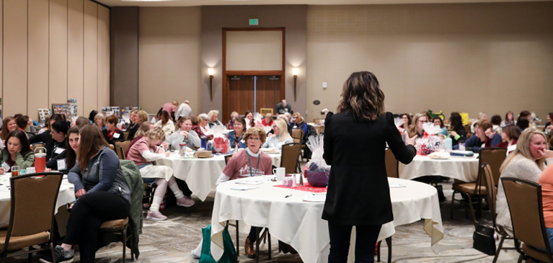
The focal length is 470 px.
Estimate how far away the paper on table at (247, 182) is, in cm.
387.5
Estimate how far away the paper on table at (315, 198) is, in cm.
317.0
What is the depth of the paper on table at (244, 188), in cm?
361.5
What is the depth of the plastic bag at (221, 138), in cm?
655.5
